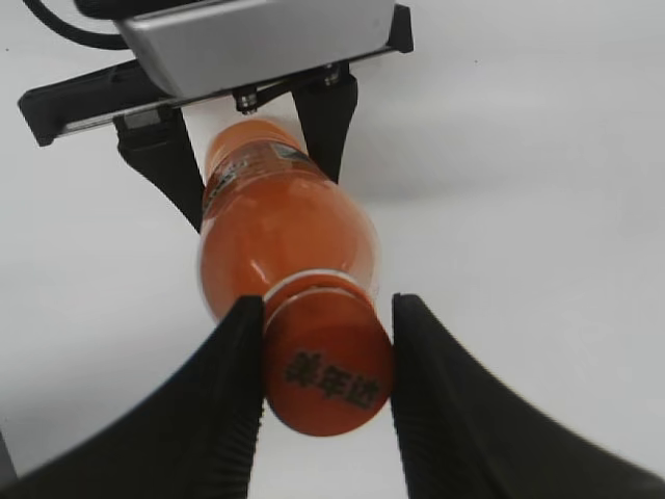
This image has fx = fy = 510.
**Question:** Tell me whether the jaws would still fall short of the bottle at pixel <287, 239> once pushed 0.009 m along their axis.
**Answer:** yes

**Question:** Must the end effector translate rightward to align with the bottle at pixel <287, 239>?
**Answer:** no

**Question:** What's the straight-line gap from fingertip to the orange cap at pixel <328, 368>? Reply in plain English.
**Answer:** Measured at the fingertips, my distance to the orange cap at pixel <328, 368> is 0.02 m.

